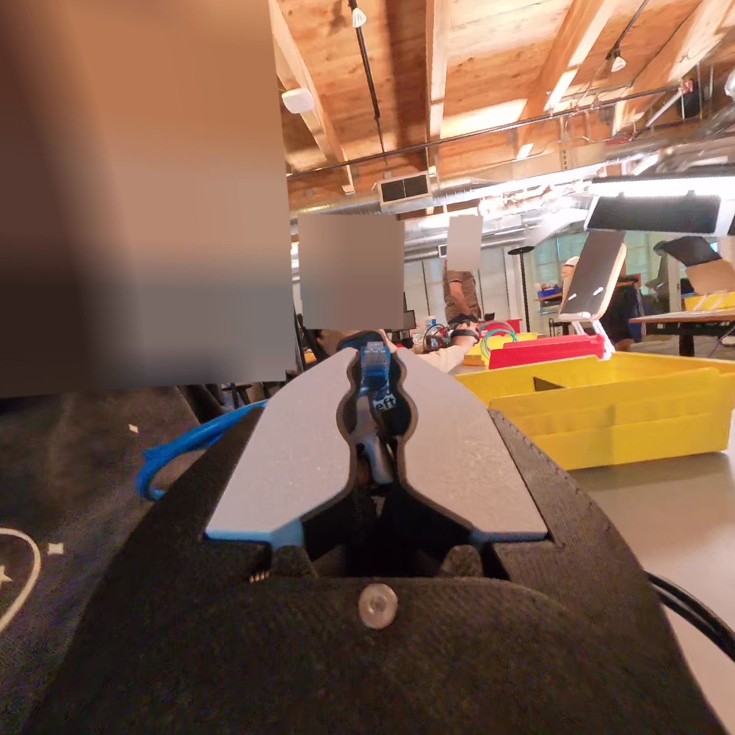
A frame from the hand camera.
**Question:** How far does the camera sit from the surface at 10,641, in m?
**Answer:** 0.131 metres.

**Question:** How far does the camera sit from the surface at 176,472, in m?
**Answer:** 0.239 metres.

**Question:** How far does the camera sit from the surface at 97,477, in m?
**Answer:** 0.198 metres.

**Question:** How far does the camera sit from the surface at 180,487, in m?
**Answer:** 0.073 metres.

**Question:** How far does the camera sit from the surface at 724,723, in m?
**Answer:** 0.144 metres.

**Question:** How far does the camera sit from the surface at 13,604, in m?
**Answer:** 0.139 metres.

